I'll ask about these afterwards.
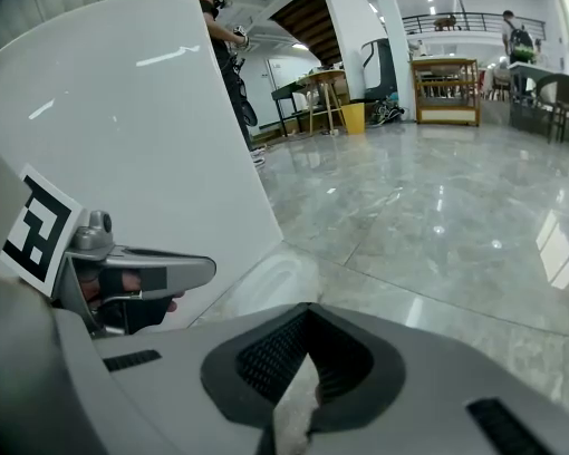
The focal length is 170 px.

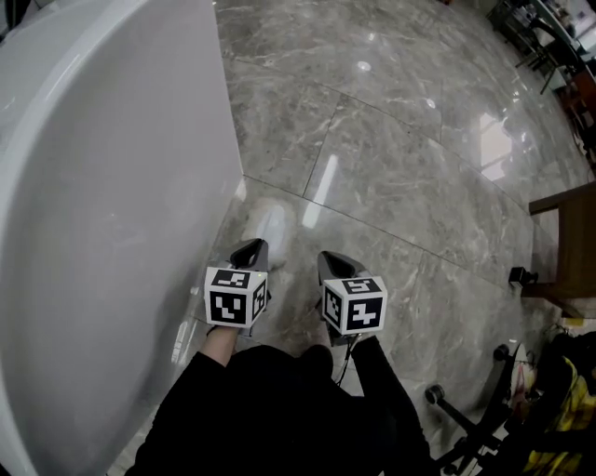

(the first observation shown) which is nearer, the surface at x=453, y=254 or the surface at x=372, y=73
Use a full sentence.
In the depth comparison of the surface at x=453, y=254 and the surface at x=372, y=73, the closer one is the surface at x=453, y=254.

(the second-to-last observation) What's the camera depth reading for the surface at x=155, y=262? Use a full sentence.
The distance between the lens and the surface at x=155, y=262 is 13.0 centimeters.

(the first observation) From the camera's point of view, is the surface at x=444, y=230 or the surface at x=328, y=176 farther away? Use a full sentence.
Out of the surface at x=328, y=176 and the surface at x=444, y=230, the one further from the camera is the surface at x=328, y=176.

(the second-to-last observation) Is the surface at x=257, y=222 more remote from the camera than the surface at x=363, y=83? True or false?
false

